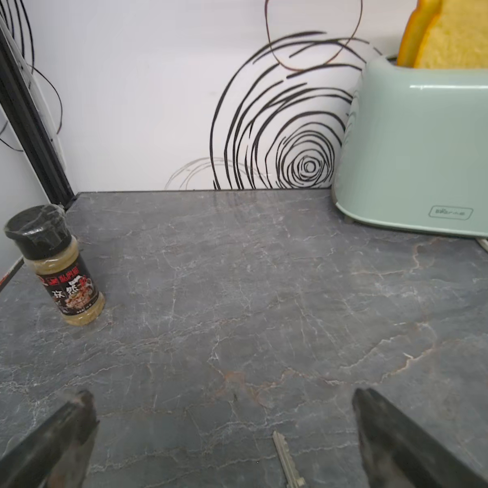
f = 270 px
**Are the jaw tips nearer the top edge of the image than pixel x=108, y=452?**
Yes.

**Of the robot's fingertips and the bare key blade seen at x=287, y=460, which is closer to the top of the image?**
The robot's fingertips are nearer the top of the image than the bare key blade seen at x=287, y=460.

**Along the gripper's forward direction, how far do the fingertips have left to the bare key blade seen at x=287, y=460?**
Still 38 millimeters.

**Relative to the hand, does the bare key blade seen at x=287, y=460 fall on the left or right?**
Confirmed: right.

